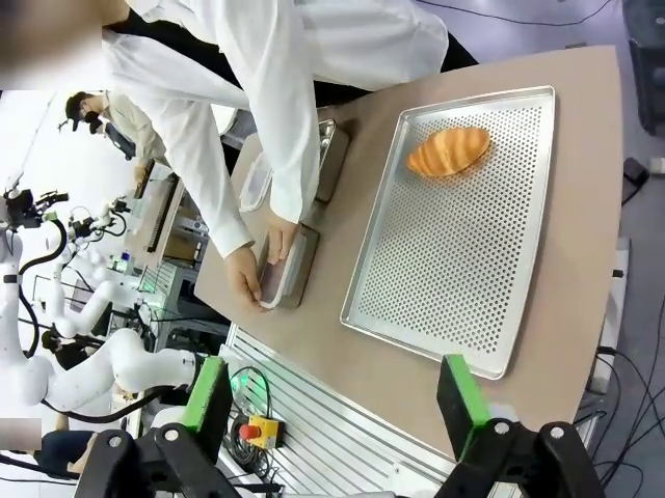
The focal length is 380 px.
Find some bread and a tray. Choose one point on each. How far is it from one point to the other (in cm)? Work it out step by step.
Bread: pixel (449, 150), depth ≈ 51.5 cm
Tray: pixel (442, 279), depth ≈ 51.3 cm
Offset in the image plane ≈ 18.6 cm
Depth offset = 51.5 - 51.3 = 0.2 cm
Straight-line distance = √(offset in the image plane² + depth offset²) = √(18.6² + 0.2²) = 18.6 cm
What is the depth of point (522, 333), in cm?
40.2
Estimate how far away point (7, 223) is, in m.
0.692
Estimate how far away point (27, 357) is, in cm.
78.5
